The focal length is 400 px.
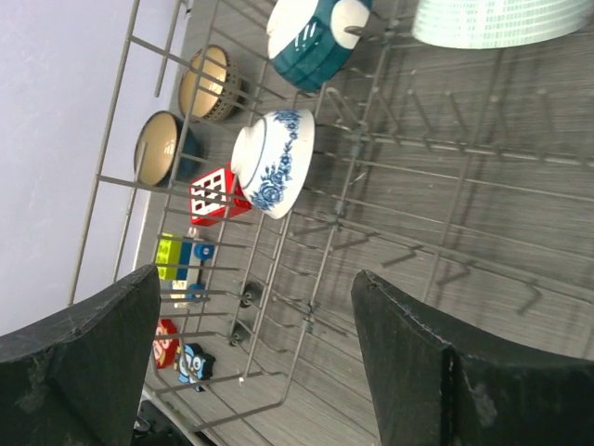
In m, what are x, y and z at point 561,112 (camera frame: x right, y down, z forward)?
(0.209, -0.087, 0.336)

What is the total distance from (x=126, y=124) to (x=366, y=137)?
0.546 meters

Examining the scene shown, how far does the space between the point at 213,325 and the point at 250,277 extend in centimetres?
9.8

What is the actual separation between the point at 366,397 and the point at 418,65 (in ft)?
1.111

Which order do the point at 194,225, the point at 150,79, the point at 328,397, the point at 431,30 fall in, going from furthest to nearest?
the point at 150,79 → the point at 194,225 → the point at 328,397 → the point at 431,30

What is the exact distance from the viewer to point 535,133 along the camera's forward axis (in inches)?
13.57

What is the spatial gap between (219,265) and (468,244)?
33.9cm

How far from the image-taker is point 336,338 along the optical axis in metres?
0.436

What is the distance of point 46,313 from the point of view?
697 millimetres

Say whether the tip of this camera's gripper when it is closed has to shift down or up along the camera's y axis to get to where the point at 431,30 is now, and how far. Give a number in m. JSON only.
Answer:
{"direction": "up", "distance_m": 0.152}

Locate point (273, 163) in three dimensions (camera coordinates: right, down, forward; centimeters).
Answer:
(-2.2, -5.5, 37.3)

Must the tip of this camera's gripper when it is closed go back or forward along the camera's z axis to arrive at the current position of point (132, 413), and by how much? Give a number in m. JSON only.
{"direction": "back", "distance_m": 0.034}

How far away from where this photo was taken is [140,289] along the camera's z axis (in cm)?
12.0

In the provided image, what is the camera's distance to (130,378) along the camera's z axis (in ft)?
0.363

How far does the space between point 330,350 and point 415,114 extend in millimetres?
261

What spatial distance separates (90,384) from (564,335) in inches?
13.34

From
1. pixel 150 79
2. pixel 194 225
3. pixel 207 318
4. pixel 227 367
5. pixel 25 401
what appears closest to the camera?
pixel 25 401

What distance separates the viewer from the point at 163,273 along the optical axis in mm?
546

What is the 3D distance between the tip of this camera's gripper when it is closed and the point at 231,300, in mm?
417

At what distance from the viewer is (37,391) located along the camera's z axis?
0.211ft

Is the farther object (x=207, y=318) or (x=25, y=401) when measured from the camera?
(x=207, y=318)

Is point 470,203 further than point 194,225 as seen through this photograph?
No

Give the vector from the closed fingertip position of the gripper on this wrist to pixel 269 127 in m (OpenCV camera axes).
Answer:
(-0.011, -0.110, 0.233)

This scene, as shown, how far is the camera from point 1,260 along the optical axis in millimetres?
627

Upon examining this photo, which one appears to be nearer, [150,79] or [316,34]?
[316,34]

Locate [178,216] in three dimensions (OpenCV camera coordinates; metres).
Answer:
(-0.197, -0.012, 0.655)

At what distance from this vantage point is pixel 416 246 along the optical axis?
396 millimetres
